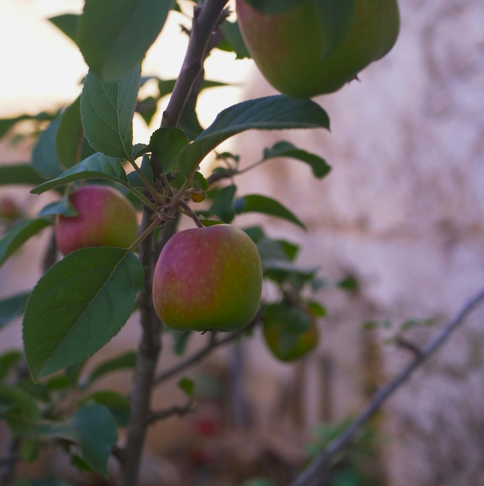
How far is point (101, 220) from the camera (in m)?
0.434
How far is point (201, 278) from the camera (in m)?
0.313
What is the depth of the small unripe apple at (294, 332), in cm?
67.8
